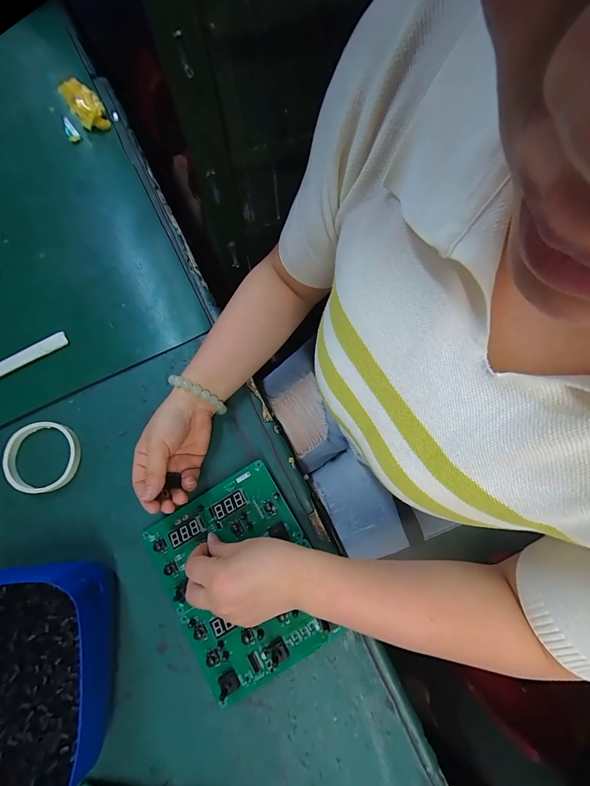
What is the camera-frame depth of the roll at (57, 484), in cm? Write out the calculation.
Opposite edges: (2, 457), (81, 457)
Physical size across the line of sight ≈ 9.9 cm
Size in the image = 81 - 2 = 79 px
Focal length ≈ 320 px
Distance from the camera = focal length · physical size / size in the image = 320 · 9.9 / 79 = 40.1 cm
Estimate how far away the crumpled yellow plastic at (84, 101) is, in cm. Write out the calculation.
Opposite edges: (69, 78), (105, 131)
Physical size across the line of sight ≈ 10.7 cm
Size in the image = √((105 - 69)² + (131 - 78)²) = 64 px
Distance from the camera = focal length · physical size / size in the image = 320 · 10.7 / 64 = 53.5 cm
